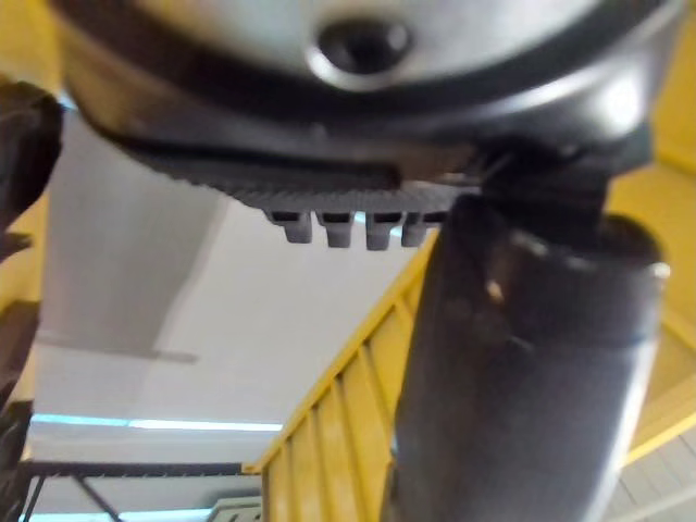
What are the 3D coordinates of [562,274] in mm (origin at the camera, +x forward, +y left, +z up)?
(47, -29, 1)

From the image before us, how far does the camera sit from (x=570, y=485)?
0.179 ft

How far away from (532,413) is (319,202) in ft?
0.185

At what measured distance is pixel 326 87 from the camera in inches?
1.86

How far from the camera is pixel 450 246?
2.33 inches

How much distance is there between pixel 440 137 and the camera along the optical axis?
0.047 metres

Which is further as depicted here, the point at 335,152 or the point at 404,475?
the point at 404,475

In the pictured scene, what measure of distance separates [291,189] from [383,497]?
0.089m

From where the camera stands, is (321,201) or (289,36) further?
(321,201)

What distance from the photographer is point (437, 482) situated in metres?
0.065

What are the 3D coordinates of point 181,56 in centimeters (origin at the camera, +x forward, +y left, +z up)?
(4.5, 2.5, 3.1)

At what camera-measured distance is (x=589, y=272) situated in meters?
0.046

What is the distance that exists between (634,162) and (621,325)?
0.027m

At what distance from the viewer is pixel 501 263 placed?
0.170 ft

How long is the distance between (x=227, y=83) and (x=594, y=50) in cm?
5.0

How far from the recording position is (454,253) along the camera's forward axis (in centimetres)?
5.9

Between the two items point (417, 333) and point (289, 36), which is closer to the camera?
point (289, 36)

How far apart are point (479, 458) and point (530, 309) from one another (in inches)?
1.14

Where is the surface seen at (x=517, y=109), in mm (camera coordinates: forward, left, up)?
(44, -21, 23)

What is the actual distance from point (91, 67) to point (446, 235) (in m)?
0.061

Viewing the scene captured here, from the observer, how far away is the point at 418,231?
98 mm
